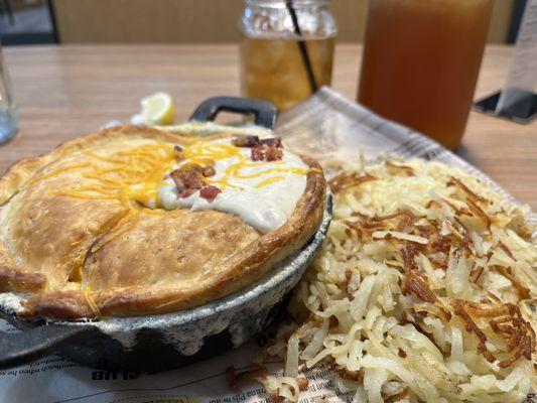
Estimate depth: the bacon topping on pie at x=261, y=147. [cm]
42.7 cm.
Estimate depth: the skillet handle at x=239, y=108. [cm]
51.6 cm.
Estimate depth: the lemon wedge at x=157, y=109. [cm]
61.4 cm.
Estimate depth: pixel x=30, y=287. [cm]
35.0 cm.
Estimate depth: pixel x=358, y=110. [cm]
60.4 cm.
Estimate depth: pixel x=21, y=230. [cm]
37.9 cm.
